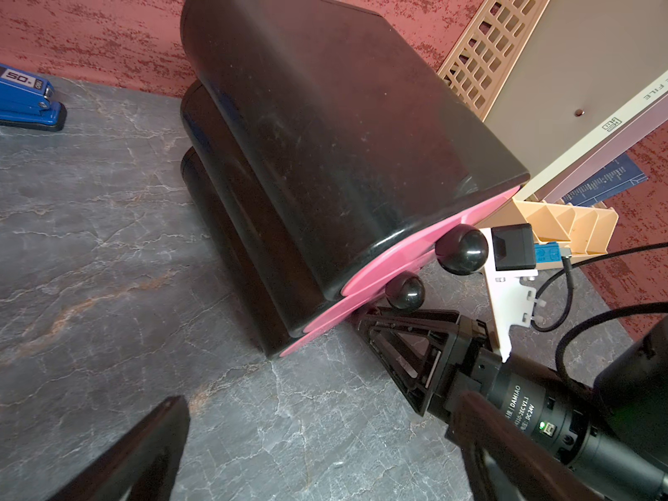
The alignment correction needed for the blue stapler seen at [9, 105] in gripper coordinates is 28.6cm left and 8.1cm up.
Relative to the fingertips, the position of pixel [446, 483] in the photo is lower.
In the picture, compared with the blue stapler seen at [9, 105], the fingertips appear lower.
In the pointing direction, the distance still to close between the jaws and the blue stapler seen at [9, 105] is 22.2cm.
